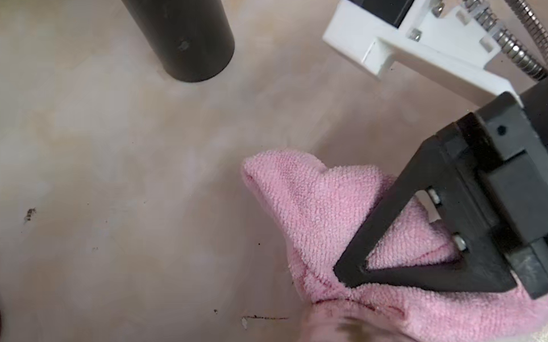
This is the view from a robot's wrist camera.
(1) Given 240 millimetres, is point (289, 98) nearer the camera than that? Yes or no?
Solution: No
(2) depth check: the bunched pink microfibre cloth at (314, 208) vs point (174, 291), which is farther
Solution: Point (174, 291)
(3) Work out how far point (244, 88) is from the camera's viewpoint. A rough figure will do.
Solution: About 33 centimetres
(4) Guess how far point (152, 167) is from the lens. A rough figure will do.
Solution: About 31 centimetres
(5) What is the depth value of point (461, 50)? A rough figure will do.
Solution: About 16 centimetres
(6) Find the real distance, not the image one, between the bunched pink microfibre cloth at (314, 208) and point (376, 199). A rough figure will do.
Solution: About 3 centimetres
